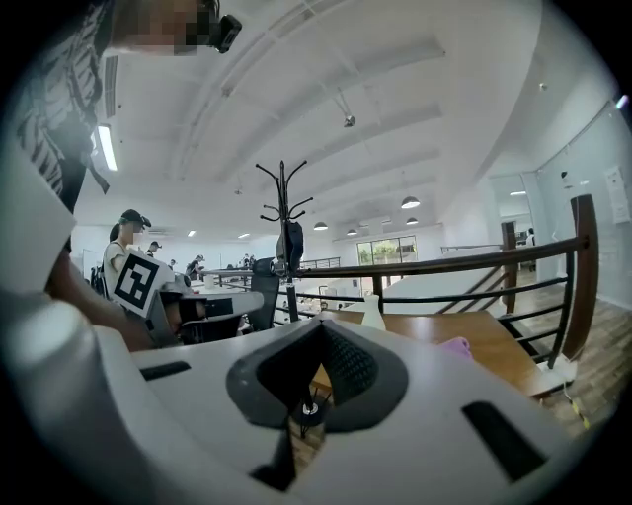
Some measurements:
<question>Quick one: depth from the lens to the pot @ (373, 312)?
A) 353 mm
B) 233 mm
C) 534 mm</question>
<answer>C)</answer>
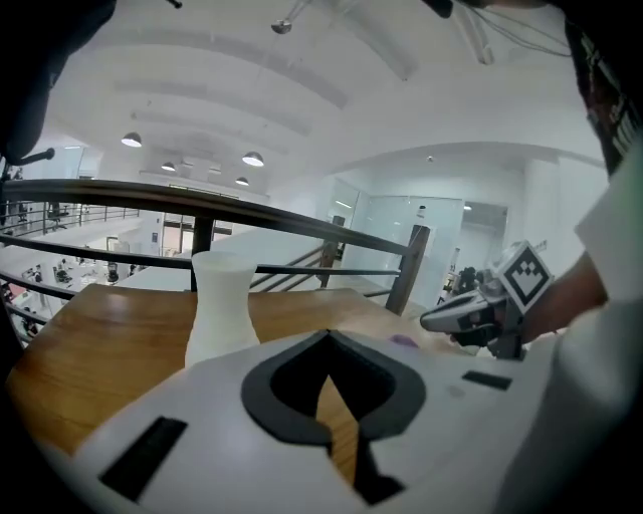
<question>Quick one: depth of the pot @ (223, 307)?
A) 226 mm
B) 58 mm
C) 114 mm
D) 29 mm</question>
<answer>C)</answer>
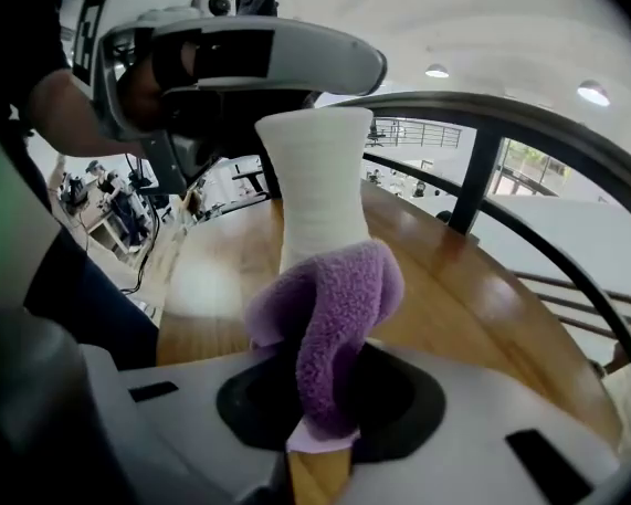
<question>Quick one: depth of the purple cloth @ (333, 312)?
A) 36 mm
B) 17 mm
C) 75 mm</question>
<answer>C)</answer>
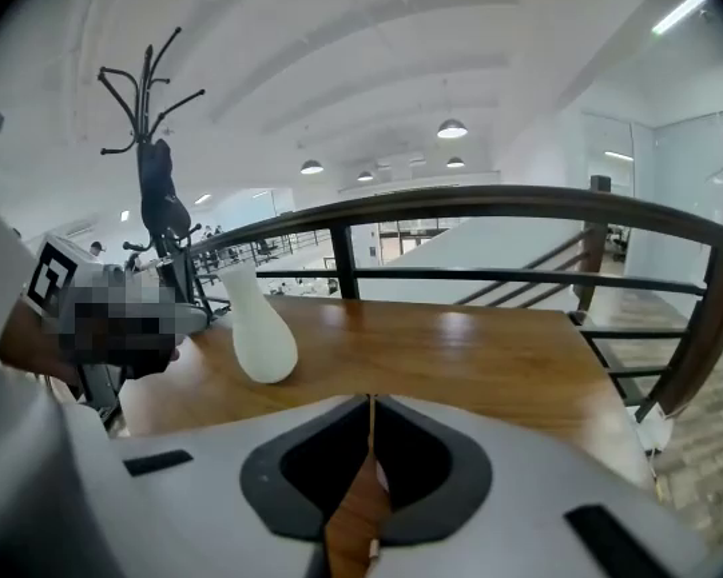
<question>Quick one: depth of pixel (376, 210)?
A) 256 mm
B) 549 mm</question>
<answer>B)</answer>
